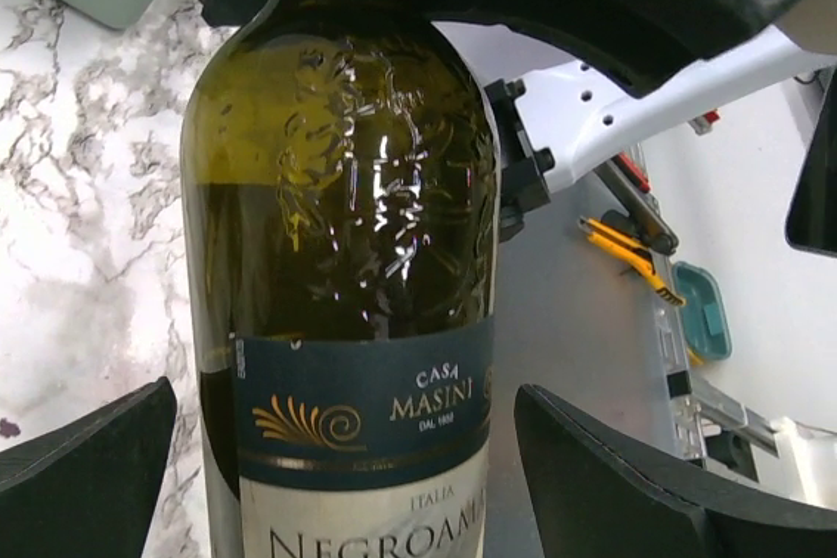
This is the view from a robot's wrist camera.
Let me know the depth of the bottle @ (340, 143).
10.3 cm
